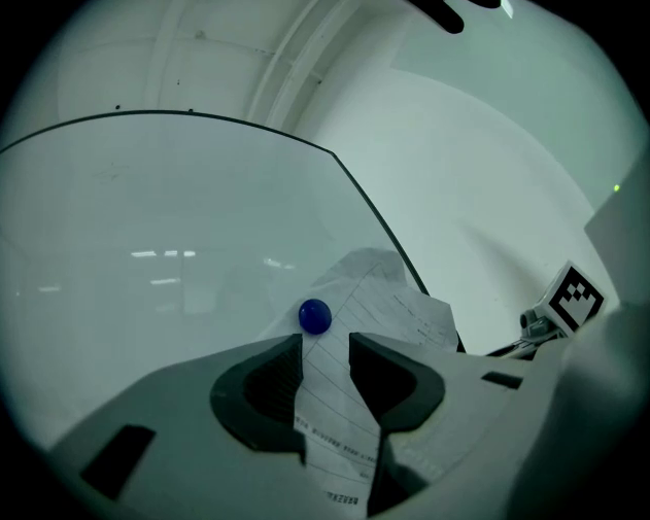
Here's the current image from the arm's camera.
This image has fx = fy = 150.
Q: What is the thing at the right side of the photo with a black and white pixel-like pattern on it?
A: A square fiducial marker
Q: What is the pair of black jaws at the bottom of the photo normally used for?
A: Gripping and picking up objects
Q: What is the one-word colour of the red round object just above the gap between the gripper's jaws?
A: Blue
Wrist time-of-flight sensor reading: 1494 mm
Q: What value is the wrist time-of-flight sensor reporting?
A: The wrist time-of-flight sensor is reporting 1494 mm.
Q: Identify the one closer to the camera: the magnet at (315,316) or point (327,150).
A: magnet at (315,316)
